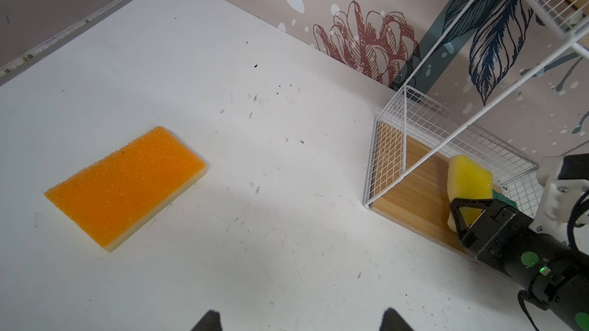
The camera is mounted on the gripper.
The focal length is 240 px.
From the camera's view, does the yellow sponge at column 469, row 178 add to the count of things on the gripper's right side?
yes
Always grabbing the leftmost remaining item in view, which of the orange sponge at column 116, row 194 or the yellow sponge at column 469, row 178 gets picked second?
the yellow sponge
Suppose a cable pulls the orange sponge at column 116, row 194 and the yellow sponge at column 469, row 178 toward the lens at the same speed. Does the orange sponge at column 116, row 194 arrive first?
yes
Which of the orange sponge at column 116, row 194 or the yellow sponge at column 469, row 178 would a ball rolled straight from the camera at constant speed hit first, if aimed at each in turn?
the orange sponge
Poking the orange sponge at column 116, row 194 so it moves toward the image's vertical centre line: right or left side?
left
